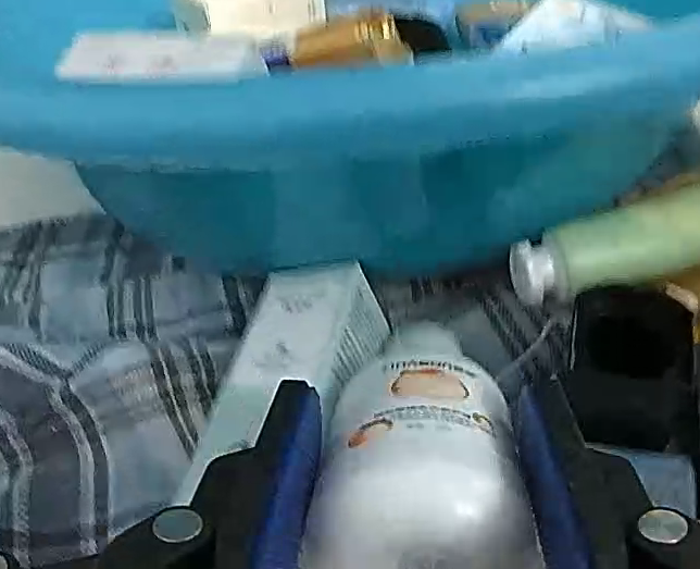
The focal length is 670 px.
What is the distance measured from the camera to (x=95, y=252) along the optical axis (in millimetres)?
239

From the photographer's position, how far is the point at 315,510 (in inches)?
4.21

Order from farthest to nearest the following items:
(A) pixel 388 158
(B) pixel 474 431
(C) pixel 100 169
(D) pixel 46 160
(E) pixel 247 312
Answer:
(D) pixel 46 160 → (E) pixel 247 312 → (C) pixel 100 169 → (A) pixel 388 158 → (B) pixel 474 431

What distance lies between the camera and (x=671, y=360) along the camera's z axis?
0.140 metres

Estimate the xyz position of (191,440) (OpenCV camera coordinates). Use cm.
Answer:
(-4.2, 4.1, 17.1)

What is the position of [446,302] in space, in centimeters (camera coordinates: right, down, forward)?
(2.9, 0.6, 19.9)

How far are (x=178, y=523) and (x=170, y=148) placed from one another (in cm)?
6.3

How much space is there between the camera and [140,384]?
174 mm

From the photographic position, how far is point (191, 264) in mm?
228

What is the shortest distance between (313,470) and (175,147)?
2.40 inches

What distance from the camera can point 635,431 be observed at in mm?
143

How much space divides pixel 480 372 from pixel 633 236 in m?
0.071

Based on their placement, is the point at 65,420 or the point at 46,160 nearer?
the point at 65,420

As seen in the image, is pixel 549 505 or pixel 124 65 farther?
pixel 124 65

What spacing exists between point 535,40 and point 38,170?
0.227 meters

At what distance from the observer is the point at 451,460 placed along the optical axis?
10.5 centimetres

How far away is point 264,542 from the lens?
0.083m

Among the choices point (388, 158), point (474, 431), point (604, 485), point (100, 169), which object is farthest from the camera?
point (100, 169)

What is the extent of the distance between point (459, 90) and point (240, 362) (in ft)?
0.287

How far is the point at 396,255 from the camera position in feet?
0.589

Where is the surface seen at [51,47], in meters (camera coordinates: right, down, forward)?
(-0.129, -0.097, 0.251)

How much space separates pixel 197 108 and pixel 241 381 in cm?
7.0

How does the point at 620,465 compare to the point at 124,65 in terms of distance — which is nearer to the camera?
the point at 620,465
